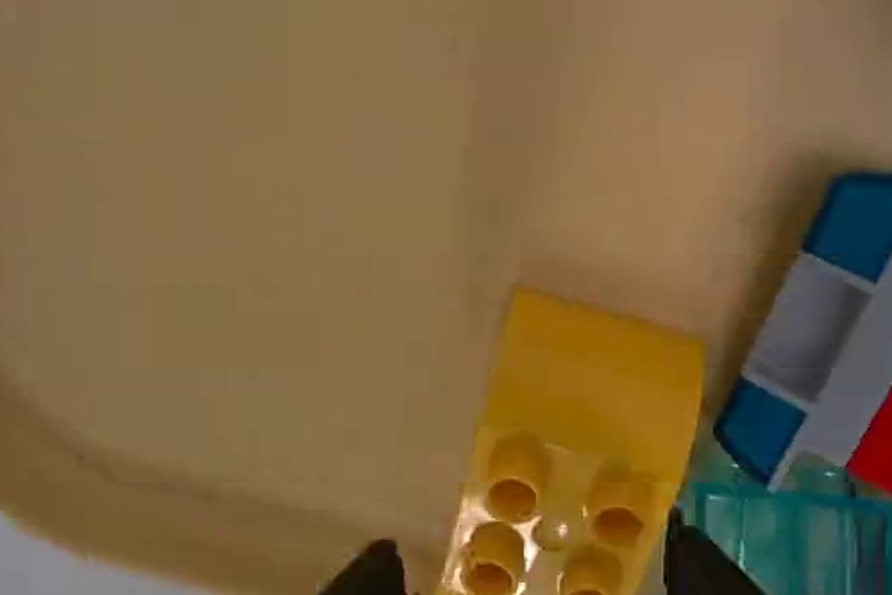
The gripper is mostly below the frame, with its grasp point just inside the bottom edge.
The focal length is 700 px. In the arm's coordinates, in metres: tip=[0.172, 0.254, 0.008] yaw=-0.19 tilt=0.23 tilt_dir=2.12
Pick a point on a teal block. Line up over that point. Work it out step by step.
Teal block: pixel (803, 570)
Spot straight below the gripper: (550, 509)
Gap right in the image ≈ 0.041 m
Gap up in the image ≈ -0.013 m
Image right, in the arm's axes = (cos(yaw), sin(yaw)) = (cos(-0.19), sin(-0.19)) = (0.982, -0.189)
Image up, in the arm's axes = (-sin(yaw), cos(yaw)) = (0.189, 0.982)
Move = gap right × image right + gap up × image up = 0.041 × (0.982, -0.189) + (-0.013) × (0.189, 0.982) = (0.038, -0.021) m
Target = tip + move = (0.172, 0.254) + (0.038, -0.021) = (0.210, 0.233) m
Length of the move = √(0.038² + (-0.021)²) = 0.043 m
Lined up to begin with (within 0.02 m)? 0.043 ≥ 0.02, so no
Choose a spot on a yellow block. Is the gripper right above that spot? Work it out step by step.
Yellow block: pixel (576, 465)
Spot straight below the gripper: (550, 509)
Gap right in the image ≈ 0.005 m
Gap up in the image ≈ 0.008 m
Image right, in the arm's axes = (cos(yaw), sin(yaw)) = (cos(-0.19), sin(-0.19)) = (0.982, -0.189)
Image up, in the arm's axes = (-sin(yaw), cos(yaw)) = (0.189, 0.982)
Move = gap right × image right + gap up × image up = 0.005 × (0.982, -0.189) + 0.008 × (0.189, 0.982) = (0.006, 0.007) m
Target = tip + move = (0.172, 0.254) + (0.006, 0.007) = (0.178, 0.261) m
Length of the move = √(0.006² + 0.007²) = 0.009 m
Lined up (within 0.02 m)? 0.009 < 0.02, so yes
